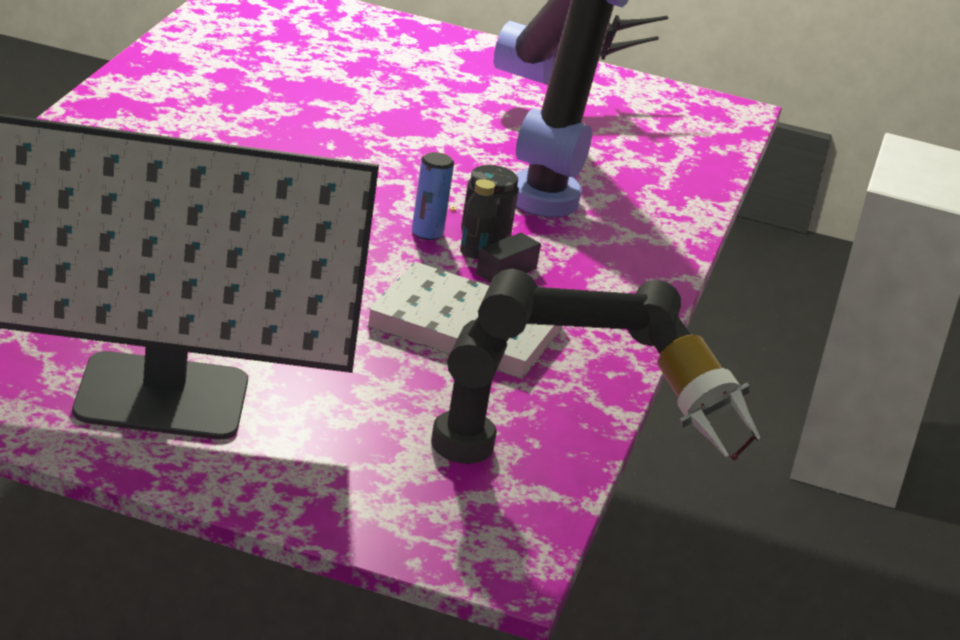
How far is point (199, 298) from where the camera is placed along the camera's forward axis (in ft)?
8.61

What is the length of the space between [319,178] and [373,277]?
0.55 m

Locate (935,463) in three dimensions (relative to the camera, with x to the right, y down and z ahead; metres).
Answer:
(1.042, 0.328, 4.584)

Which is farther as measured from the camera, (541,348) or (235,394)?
(541,348)

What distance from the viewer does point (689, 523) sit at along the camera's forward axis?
13.932ft

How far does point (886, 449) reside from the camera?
4.34 metres

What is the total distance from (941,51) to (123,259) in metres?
3.13

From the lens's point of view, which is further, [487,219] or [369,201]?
[487,219]

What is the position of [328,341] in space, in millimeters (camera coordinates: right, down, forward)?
(-201, 28, 2656)

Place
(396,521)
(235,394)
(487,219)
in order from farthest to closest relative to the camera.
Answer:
(487,219)
(235,394)
(396,521)

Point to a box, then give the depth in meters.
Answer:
[508, 256], 3.088 meters

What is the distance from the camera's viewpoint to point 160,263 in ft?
8.53

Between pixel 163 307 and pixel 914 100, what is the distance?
3.10m

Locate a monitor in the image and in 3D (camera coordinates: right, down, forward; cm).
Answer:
[179, 264], at (-39.0, -7.2, 259.9)

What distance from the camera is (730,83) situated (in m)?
5.37

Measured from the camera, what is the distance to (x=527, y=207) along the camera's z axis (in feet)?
10.88

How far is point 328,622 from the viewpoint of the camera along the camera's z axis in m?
3.81

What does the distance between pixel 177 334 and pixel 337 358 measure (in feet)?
0.70

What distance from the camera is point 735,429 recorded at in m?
4.59
